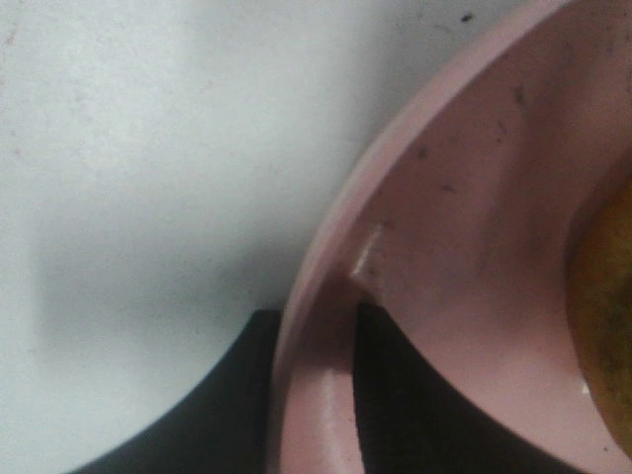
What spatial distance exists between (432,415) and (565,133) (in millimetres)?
65

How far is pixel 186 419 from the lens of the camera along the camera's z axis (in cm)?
7.2

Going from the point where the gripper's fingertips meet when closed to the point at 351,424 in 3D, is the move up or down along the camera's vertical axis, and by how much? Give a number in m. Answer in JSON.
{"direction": "down", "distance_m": 0.021}

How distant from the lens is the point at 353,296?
11.0 centimetres

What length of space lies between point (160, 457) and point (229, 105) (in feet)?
0.210

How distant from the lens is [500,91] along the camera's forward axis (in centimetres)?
9.8

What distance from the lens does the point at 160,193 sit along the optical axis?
0.103 m

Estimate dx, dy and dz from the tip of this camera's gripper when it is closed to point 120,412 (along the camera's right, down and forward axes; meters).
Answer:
(-0.048, 0.016, 0.001)

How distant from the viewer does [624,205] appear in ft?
0.353

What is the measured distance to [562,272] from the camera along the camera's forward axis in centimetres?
11.6

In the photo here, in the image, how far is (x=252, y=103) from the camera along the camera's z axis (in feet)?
0.325

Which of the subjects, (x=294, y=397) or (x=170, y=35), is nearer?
(x=170, y=35)

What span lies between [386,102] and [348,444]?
3.38 inches

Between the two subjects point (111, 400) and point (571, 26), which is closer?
point (571, 26)

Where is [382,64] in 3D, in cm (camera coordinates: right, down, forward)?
(1.3, -3.1, 10.0)

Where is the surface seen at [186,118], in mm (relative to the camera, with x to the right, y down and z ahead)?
(-26, -20, 98)

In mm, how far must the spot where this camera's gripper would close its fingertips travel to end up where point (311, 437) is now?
23

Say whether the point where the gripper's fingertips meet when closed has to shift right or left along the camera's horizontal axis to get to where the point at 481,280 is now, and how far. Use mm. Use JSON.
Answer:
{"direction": "right", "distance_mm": 38}

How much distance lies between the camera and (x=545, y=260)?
0.115 meters

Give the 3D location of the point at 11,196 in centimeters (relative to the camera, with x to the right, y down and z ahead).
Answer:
(-6.1, -0.4, 10.0)

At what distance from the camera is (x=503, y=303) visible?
4.61 inches

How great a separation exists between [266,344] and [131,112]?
0.172 ft

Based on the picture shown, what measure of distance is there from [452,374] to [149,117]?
0.300 feet

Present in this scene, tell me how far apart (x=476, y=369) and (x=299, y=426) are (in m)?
0.045

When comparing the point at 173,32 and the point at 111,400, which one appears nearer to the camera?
the point at 173,32
